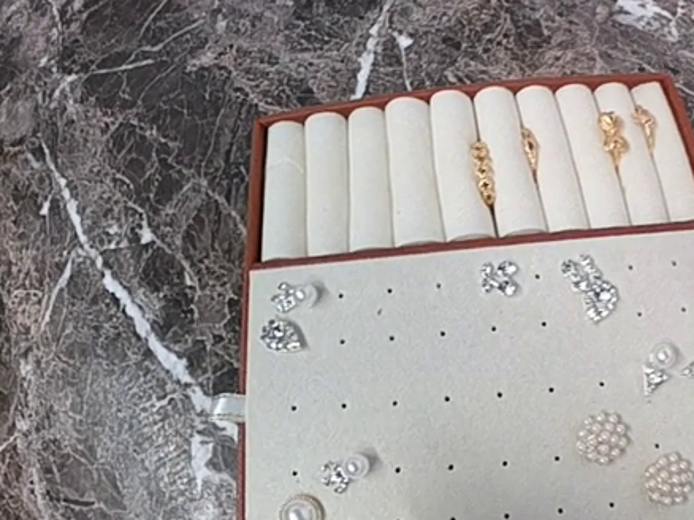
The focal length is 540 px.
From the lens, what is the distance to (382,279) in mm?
160

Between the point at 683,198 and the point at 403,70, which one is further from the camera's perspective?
the point at 403,70

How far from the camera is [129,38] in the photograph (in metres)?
0.28

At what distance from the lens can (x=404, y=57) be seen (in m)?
0.22

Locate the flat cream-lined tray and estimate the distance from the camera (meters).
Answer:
(252,398), 0.153 meters

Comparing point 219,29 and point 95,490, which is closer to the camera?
point 95,490

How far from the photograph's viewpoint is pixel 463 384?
144mm

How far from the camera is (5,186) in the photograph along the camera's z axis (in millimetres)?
258

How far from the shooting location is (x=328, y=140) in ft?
0.61

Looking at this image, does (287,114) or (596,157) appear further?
(287,114)

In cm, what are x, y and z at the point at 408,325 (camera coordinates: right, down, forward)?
(1.7, 1.9, 15.3)

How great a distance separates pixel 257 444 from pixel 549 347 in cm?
8.7

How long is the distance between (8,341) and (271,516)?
160 mm

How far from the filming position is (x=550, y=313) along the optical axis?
0.477 feet

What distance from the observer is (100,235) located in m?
0.23

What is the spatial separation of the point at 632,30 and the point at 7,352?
31.8 cm

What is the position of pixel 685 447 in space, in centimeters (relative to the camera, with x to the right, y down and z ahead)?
(9.3, 4.9, 12.2)

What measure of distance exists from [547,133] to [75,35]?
11.39 inches
